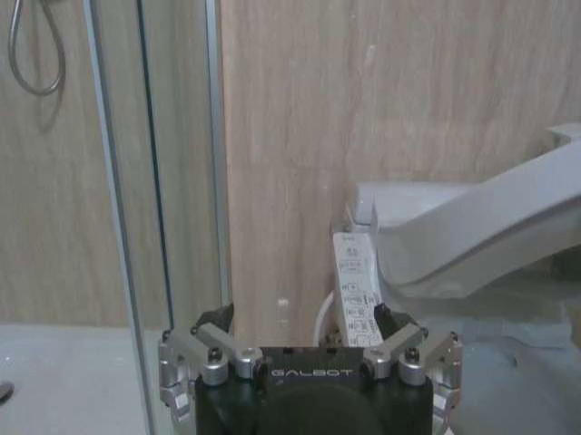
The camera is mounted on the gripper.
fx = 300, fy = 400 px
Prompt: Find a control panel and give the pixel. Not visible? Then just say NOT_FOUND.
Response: (x=355, y=295)

